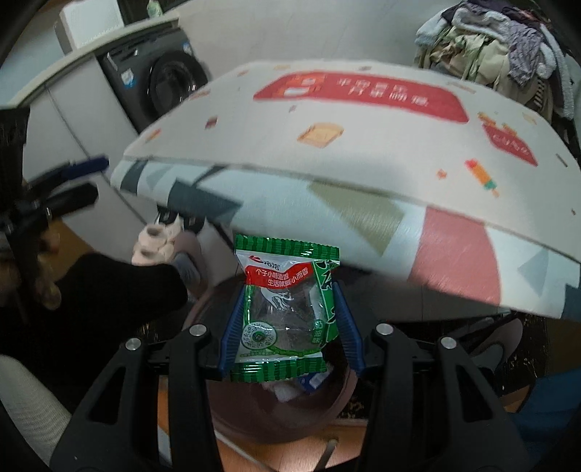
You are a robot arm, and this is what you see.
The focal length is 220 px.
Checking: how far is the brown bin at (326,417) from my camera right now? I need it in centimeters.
around 19.7 cm
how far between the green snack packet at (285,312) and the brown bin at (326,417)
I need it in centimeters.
around 20.8 cm
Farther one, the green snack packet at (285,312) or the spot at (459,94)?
the spot at (459,94)
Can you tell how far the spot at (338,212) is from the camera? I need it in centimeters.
around 17.4 cm
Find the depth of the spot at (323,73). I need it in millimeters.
around 392 mm
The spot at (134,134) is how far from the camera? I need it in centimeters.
around 77.9 cm
